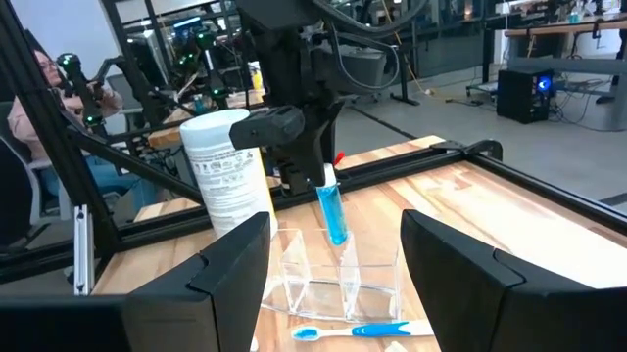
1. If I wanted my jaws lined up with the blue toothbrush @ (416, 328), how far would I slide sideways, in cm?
9.7 centimetres right
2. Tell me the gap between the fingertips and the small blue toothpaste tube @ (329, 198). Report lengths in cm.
22.8 centimetres
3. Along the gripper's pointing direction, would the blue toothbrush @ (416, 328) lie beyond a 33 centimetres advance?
no
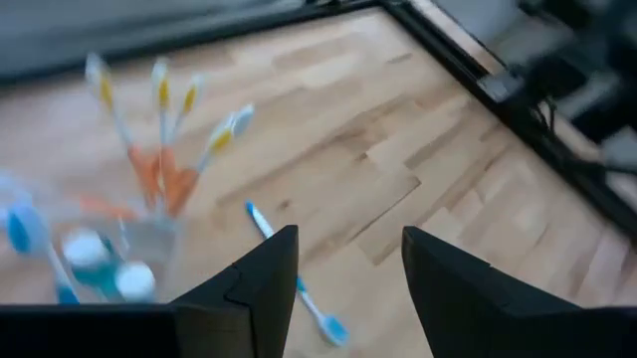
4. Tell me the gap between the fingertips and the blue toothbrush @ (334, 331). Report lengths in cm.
26.6 centimetres
